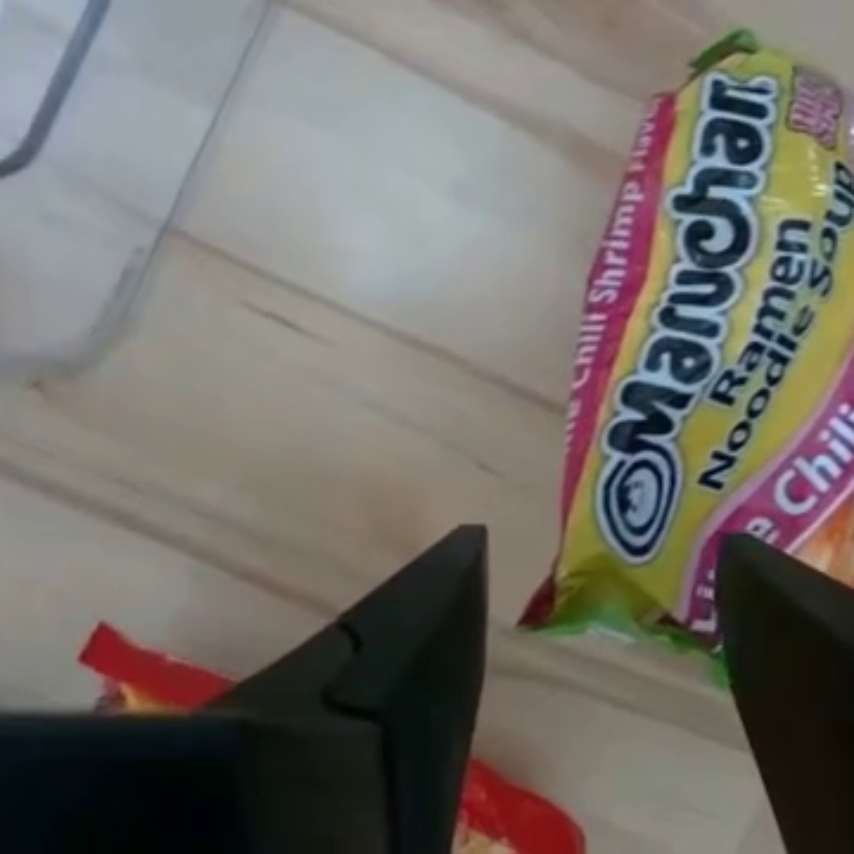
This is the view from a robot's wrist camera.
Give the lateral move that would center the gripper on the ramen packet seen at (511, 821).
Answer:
0.7 inches to the left.
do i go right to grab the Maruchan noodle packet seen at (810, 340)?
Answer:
Yes.
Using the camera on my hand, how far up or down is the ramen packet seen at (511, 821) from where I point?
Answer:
4.4 inches down.
